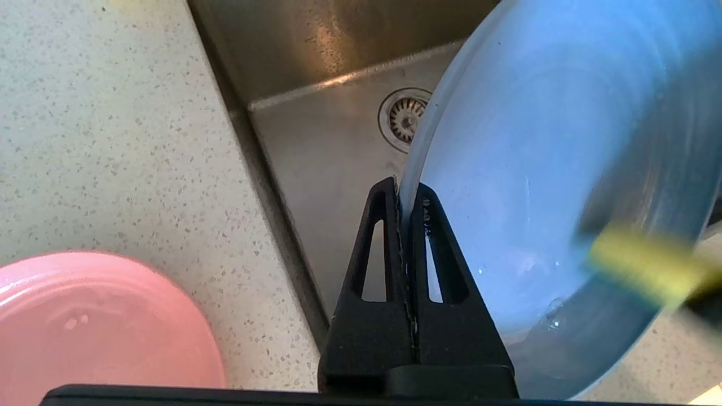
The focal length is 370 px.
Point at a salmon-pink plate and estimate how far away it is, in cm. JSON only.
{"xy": [102, 327], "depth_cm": 24.9}
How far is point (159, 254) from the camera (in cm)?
27.0
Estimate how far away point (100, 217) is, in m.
0.272
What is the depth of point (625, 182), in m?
0.193
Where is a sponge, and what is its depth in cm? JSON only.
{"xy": [643, 265], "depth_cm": 19.6}
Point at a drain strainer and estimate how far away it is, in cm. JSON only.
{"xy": [403, 115], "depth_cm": 59.1}
